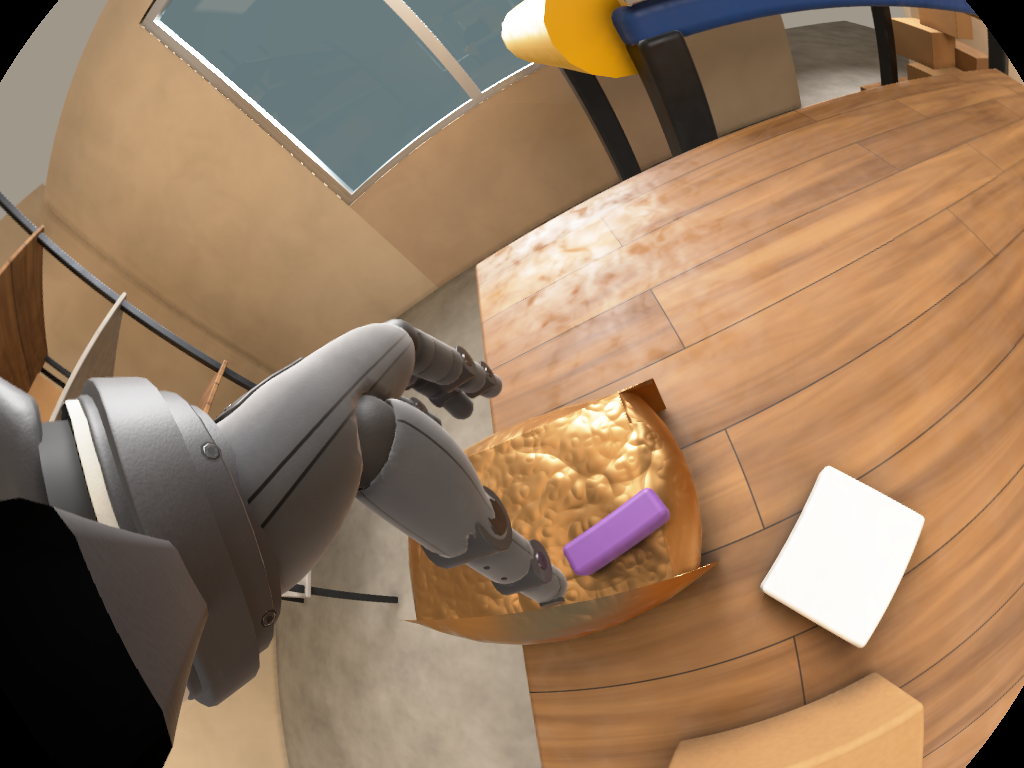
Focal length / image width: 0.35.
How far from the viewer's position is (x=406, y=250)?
1.995m

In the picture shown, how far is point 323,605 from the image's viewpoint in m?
1.505

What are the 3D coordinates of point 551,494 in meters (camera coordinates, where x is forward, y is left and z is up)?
(0.257, -0.029, -0.082)

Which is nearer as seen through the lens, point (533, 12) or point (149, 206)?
point (533, 12)

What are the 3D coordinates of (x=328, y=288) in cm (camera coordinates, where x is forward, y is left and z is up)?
(209.8, 121.3, 63.1)

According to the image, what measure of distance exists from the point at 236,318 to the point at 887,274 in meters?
3.112

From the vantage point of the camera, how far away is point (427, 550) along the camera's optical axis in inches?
4.02

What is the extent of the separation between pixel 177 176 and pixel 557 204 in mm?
2331

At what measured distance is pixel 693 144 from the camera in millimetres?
555

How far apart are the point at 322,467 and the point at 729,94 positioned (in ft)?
7.972

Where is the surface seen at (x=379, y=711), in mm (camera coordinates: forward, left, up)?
(1027, 582, -1439)

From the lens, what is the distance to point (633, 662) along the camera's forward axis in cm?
20.8

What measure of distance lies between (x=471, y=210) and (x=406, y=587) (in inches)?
75.98

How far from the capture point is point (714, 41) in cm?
104.1

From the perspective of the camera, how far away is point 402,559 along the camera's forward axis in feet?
4.516

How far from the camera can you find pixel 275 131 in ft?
4.028

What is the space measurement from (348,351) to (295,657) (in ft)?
8.132

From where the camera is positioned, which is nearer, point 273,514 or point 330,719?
point 273,514

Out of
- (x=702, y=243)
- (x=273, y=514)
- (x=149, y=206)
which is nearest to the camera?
(x=273, y=514)

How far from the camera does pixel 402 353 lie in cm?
11.2

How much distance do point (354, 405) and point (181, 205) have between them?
2577 mm

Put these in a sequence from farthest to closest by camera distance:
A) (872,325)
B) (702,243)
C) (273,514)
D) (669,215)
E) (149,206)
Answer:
(149,206)
(669,215)
(702,243)
(872,325)
(273,514)

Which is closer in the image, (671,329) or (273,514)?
(273,514)
